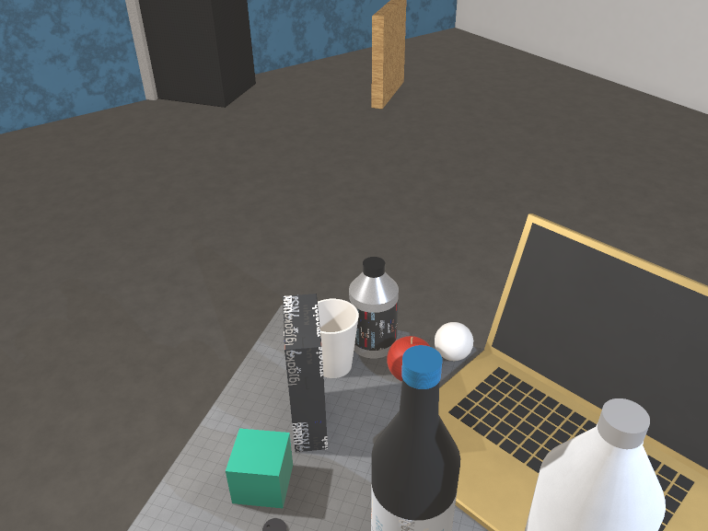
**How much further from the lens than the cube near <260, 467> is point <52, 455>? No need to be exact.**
That's about 3 feet.

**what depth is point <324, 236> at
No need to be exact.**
Depth: 9 feet.

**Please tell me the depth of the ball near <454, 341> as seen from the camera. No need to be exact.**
I'd say 3 feet.

